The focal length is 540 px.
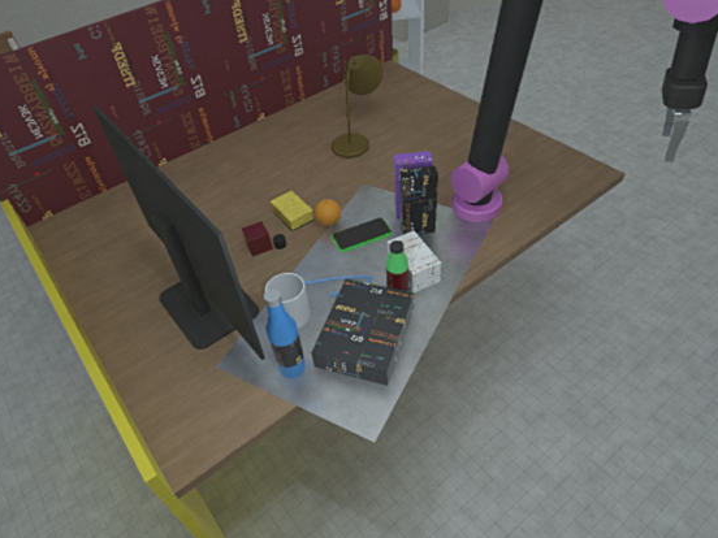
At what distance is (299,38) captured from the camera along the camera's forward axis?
5.770 ft

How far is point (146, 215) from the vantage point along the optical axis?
1310 millimetres

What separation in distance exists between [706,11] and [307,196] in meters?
0.99

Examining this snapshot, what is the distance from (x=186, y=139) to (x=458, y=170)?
0.88 m

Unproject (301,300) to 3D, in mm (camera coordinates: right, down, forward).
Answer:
(-125, 69, 1165)

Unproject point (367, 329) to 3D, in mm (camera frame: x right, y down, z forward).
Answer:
(17, 126, 1131)

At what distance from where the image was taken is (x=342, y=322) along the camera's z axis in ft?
3.76

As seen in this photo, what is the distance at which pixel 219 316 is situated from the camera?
1.24 metres

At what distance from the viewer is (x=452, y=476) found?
1.78m

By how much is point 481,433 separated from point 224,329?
1.07 metres

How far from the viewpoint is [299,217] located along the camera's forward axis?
1.42 metres

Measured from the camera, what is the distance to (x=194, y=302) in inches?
47.97

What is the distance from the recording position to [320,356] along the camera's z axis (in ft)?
3.61

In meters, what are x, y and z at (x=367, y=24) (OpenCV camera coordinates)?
(0.029, -0.851, 1.900)

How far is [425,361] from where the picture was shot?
2085mm
